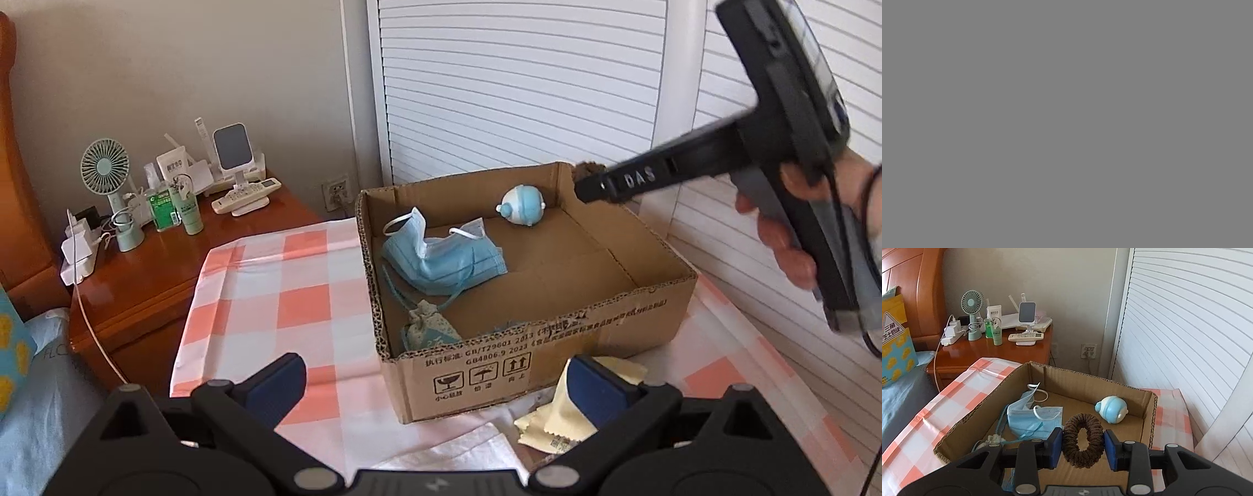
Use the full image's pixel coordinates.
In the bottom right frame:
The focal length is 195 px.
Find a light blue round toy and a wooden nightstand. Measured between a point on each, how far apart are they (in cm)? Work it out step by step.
Light blue round toy: at (1111, 409), depth ≈ 31.8 cm
Wooden nightstand: at (991, 351), depth ≈ 65.2 cm
Difference in the image plane ≈ 42.3 cm
Depth difference = 65.2 - 31.8 = 33.4 cm
Straight-line distance = √(difference in the image plane² + depth difference²) = √(42.3² + 33.4²) = 53.9 cm
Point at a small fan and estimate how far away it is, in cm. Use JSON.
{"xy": [971, 304], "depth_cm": 64.7}
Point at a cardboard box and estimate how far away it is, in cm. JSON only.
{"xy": [1150, 417], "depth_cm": 29.1}
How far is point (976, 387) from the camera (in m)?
0.405
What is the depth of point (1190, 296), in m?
0.380
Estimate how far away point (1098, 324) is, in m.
0.975
